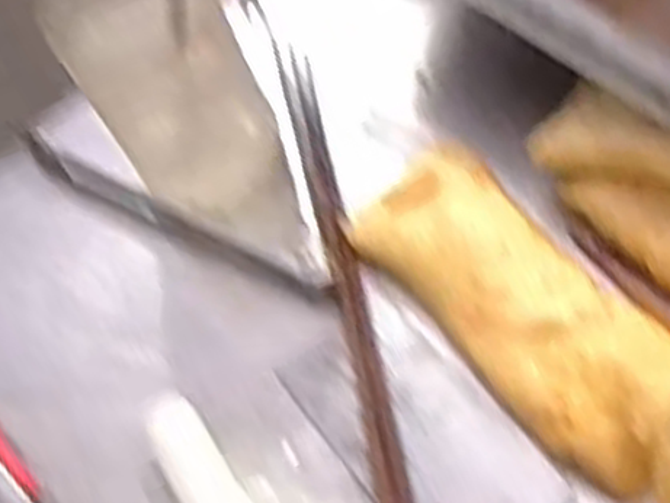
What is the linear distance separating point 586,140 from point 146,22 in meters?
0.264

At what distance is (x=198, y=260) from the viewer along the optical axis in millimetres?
694

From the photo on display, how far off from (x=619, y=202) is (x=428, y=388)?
0.155 m

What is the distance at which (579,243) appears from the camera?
2.049 ft

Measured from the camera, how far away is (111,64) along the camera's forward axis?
655 mm

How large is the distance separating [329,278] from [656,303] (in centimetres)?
19.5

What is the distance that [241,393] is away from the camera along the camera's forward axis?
630 millimetres

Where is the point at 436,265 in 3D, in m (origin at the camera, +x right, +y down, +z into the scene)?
(0.061, 0.009, 0.610)

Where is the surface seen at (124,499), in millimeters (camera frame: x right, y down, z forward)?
(-114, 140, 617)

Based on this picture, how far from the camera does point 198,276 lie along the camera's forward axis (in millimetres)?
686

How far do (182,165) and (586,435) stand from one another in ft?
1.007

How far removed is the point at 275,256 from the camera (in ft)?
2.175

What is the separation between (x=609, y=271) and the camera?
1.999 ft

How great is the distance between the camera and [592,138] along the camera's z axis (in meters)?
0.604

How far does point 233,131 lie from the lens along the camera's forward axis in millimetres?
687

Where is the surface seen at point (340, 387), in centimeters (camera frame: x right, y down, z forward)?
(0.6, 7.9, 61.3)
